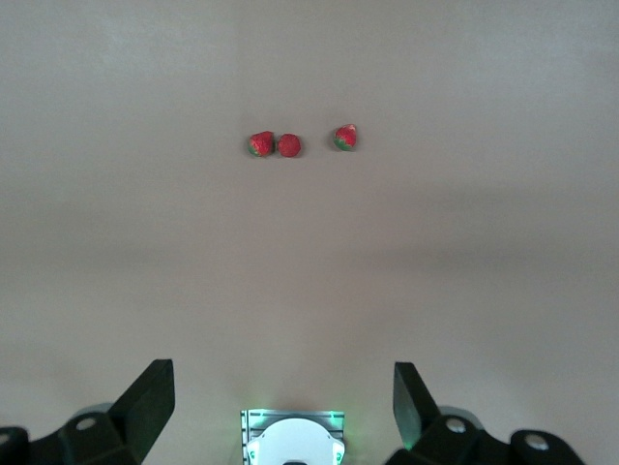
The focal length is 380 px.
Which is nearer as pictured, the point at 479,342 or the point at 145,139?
the point at 145,139

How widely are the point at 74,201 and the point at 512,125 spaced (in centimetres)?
65.8

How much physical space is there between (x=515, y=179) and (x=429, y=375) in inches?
14.64

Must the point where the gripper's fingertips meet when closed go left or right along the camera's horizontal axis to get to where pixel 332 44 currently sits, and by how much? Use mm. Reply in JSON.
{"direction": "right", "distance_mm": 38}

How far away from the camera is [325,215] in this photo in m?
0.576

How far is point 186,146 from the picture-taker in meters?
0.541

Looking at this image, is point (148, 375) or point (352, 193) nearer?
point (148, 375)

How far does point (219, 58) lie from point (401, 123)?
26.6 cm

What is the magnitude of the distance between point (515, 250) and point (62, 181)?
710 mm

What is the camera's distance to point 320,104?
20.54 inches

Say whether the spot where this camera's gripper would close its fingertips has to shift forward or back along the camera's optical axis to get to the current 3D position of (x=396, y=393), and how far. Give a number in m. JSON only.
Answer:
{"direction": "back", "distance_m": 0.022}

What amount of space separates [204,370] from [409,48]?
2.026 feet

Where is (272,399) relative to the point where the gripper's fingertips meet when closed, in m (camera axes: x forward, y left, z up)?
(0.536, 0.064, -0.251)

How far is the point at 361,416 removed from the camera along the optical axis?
713 millimetres

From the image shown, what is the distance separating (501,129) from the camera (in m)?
0.533

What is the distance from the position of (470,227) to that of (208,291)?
0.433m

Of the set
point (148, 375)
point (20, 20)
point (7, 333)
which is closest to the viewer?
point (148, 375)

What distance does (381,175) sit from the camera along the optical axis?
556 millimetres

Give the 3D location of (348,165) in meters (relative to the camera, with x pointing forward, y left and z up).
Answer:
(0.550, -0.054, 0.101)

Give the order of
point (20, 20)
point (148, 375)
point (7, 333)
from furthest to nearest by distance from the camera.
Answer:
point (7, 333)
point (20, 20)
point (148, 375)

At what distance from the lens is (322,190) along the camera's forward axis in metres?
0.564

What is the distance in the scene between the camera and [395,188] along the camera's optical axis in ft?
1.844

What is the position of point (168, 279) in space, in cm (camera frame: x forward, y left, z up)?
(61.1, 23.4, -7.4)

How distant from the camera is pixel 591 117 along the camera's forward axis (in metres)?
0.527

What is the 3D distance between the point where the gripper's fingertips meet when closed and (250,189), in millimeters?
426

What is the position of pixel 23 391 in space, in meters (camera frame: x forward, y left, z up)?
(0.687, 0.533, -0.292)
